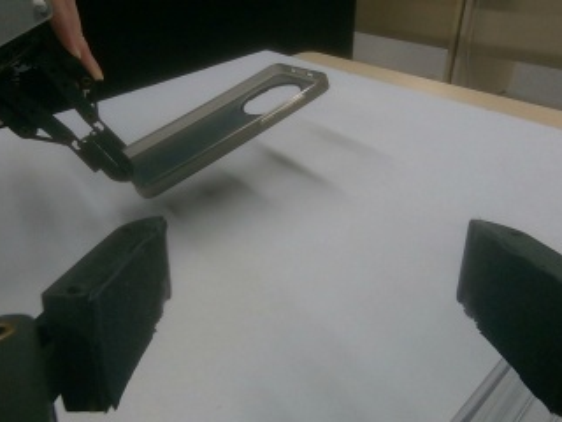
From the camera, how far is the case located at column 215, row 132?
0.290 m

Range to pixel column 174, row 57?
1.220 m

Which would the camera see as farther away: pixel column 178, row 241 or pixel column 331, row 352?
pixel column 178, row 241

Work out how far pixel column 253, row 232 is from the camera's viewpoint.
0.281 m

